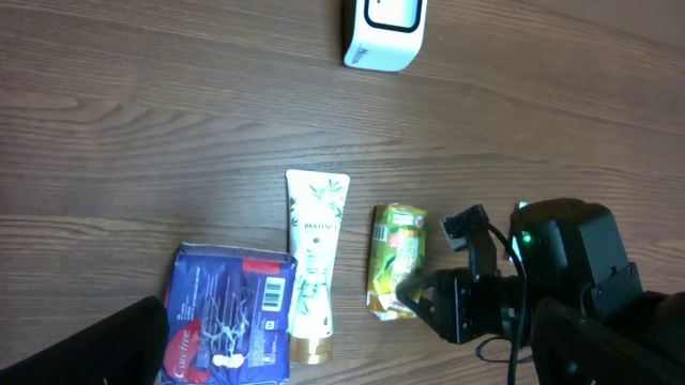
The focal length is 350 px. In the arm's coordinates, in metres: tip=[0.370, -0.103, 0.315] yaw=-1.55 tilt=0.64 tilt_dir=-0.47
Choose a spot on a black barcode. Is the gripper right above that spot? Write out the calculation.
Black barcode: pixel (276, 296)
Spot straight below the gripper: (252, 251)
Offset right in the image ≈ 0.024 m
Offset up in the image ≈ -0.045 m
Image right, in the arm's axes = (cos(yaw), sin(yaw)) = (cos(-1.55), sin(-1.55)) = (0.021, -1.000)
Image up, in the arm's axes = (-sin(yaw), cos(yaw)) = (1.000, 0.021)
Move = offset right · image right + offset up · image up = 0.024 · (0.021, -1.000) + (-0.045) · (1.000, 0.021) = (-0.044, -0.025) m
Target = tip + move = (0.370, -0.103) + (-0.044, -0.025) = (0.326, -0.128) m
Distance to move = √((-0.044)² + (-0.025)²) = 0.051 m
Lined up (within 0.02 m)? 0.051 ≥ 0.02, so no
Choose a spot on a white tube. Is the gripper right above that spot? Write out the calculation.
White tube: pixel (314, 262)
Spot straight below the gripper: (252, 251)
Offset right in the image ≈ 0.066 m
Offset up in the image ≈ -0.012 m
Image right, in the arm's axes = (cos(yaw), sin(yaw)) = (cos(-1.55), sin(-1.55)) = (0.021, -1.000)
Image up, in the arm's axes = (-sin(yaw), cos(yaw)) = (1.000, 0.021)
Move = offset right · image right + offset up · image up = 0.066 · (0.021, -1.000) + (-0.012) · (1.000, 0.021) = (-0.011, -0.066) m
Target = tip + move = (0.370, -0.103) + (-0.011, -0.066) = (0.359, -0.169) m
Distance to move = √((-0.011)² + (-0.066)²) = 0.067 m
Lined up (within 0.02 m)? 0.067 ≥ 0.02, so no
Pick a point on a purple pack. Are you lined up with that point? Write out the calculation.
Purple pack: pixel (231, 327)
Spot straight below the gripper: (252, 251)
Offset right in the image ≈ -0.018 m
Offset up in the image ≈ -0.071 m
Image right, in the arm's axes = (cos(yaw), sin(yaw)) = (cos(-1.55), sin(-1.55)) = (0.021, -1.000)
Image up, in the arm's axes = (-sin(yaw), cos(yaw)) = (1.000, 0.021)
Move = offset right · image right + offset up · image up = -0.018 · (0.021, -1.000) + (-0.071) · (1.000, 0.021) = (-0.071, 0.017) m
Target = tip + move = (0.370, -0.103) + (-0.071, 0.017) = (0.299, -0.086) m
Distance to move = √((-0.071)² + 0.017²) = 0.073 m
Lined up (within 0.02 m)? 0.073 ≥ 0.02, so no
